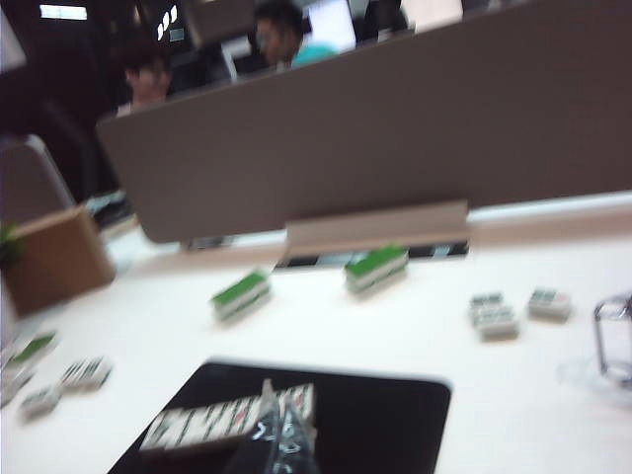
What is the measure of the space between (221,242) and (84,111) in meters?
1.159

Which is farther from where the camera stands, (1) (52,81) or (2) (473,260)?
(1) (52,81)

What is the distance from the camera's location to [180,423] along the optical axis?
1.744 ft

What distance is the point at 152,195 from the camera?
1056mm

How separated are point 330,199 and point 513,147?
0.349 metres

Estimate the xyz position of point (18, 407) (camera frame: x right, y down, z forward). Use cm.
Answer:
(-47.2, 26.7, 69.8)

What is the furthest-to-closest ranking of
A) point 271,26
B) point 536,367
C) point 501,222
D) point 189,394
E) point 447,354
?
1. point 271,26
2. point 501,222
3. point 189,394
4. point 447,354
5. point 536,367

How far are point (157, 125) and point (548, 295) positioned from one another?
800 mm

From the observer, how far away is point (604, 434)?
1.324ft

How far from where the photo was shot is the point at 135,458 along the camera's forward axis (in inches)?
20.96

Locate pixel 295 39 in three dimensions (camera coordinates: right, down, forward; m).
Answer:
(-0.117, -0.884, 2.037)

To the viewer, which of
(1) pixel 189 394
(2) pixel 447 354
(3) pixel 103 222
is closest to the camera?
(2) pixel 447 354

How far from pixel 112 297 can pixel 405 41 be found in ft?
2.562

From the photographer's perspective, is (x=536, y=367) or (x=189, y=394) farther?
(x=189, y=394)

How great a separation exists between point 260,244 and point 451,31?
58.0 cm

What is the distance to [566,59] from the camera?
2.175 ft

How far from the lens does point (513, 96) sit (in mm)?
709

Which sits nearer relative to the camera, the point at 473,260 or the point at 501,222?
the point at 473,260

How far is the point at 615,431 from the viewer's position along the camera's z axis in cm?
40.3

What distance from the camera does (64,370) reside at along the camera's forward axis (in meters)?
0.761

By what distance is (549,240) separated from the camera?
0.713 metres

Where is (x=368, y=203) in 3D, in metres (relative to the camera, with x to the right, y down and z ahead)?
(0.094, -0.063, 0.888)

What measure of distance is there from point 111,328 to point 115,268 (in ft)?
0.961
